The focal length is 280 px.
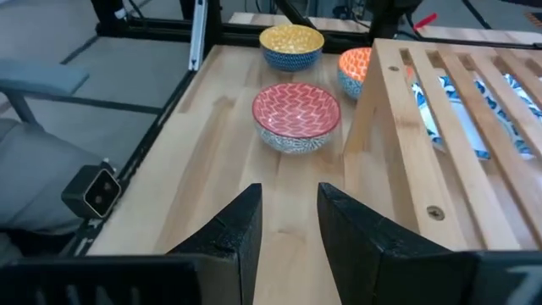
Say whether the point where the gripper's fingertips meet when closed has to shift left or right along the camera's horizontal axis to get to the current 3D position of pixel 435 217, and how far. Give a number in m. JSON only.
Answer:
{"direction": "right", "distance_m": 0.074}

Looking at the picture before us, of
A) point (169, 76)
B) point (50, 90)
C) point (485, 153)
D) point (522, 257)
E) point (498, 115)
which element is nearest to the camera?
point (522, 257)

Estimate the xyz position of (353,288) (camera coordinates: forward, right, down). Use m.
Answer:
(0.075, 0.023, 0.037)

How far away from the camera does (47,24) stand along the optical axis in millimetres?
2688

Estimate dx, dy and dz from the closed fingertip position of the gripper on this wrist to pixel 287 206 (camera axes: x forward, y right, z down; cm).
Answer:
(22.5, 1.2, 4.7)

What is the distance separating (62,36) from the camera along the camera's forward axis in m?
2.54

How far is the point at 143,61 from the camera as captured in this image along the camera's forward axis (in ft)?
7.29

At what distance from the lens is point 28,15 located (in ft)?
9.10

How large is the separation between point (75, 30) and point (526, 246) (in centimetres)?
341.3

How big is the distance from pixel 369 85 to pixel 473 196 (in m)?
0.17

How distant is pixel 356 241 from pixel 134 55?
104.24 inches

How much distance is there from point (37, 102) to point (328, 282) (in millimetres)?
2313

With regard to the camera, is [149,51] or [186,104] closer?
[186,104]

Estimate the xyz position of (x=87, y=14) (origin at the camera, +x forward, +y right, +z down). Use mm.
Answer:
(2902, -1928, -1460)

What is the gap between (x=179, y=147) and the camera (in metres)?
0.40

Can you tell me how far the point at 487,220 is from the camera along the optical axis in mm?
136

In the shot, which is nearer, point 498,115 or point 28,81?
point 498,115

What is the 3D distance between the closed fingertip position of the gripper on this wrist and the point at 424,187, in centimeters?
8.5

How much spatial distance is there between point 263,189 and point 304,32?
35.4 centimetres

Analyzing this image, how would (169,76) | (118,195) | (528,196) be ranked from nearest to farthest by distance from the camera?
1. (528,196)
2. (118,195)
3. (169,76)

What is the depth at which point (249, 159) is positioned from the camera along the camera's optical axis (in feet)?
1.26

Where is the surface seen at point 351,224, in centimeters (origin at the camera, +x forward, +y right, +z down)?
(7.4, 2.2, 1.9)

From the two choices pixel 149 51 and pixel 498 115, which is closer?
pixel 498 115

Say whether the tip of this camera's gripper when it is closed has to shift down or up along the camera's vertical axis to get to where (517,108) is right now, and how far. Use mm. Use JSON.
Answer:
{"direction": "up", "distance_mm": 49}

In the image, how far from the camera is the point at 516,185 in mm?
150

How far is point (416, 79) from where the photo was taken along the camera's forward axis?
254 mm

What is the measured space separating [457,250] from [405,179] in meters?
0.04
